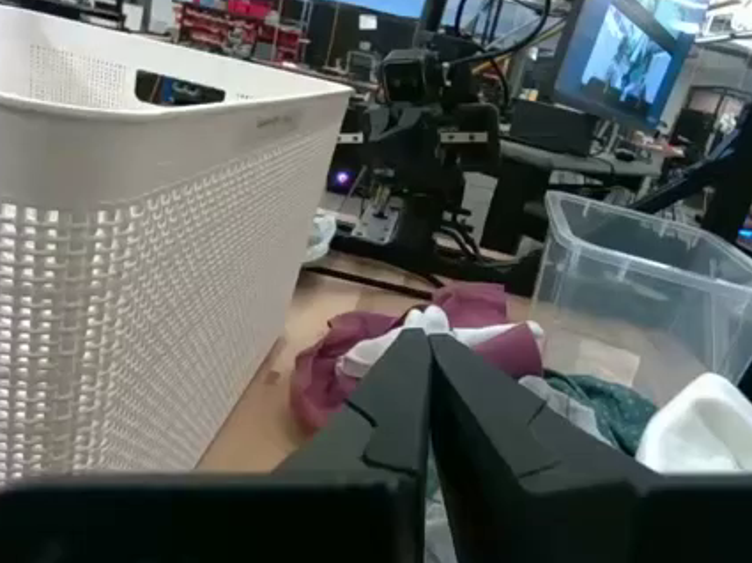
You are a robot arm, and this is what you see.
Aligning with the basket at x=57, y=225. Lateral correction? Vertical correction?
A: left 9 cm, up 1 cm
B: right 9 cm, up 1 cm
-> A
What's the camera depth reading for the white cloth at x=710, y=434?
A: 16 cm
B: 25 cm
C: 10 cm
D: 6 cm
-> B
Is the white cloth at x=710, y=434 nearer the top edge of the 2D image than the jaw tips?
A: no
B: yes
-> A
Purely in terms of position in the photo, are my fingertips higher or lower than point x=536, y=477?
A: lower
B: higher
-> B
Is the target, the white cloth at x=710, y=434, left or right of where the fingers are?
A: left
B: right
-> B
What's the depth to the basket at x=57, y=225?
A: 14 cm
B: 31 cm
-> A
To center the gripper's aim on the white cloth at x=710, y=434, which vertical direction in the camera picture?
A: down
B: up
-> A
